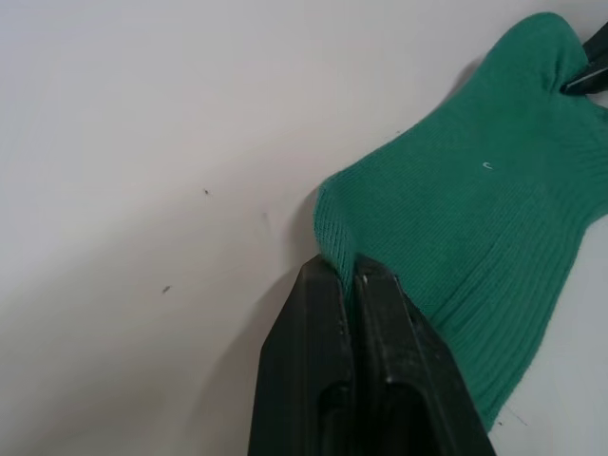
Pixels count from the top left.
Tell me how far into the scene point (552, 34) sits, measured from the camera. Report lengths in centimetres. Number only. 16.0
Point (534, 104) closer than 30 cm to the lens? yes
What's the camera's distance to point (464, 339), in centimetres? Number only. 9.4
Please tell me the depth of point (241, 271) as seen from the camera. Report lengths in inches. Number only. 4.0
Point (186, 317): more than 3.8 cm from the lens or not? yes
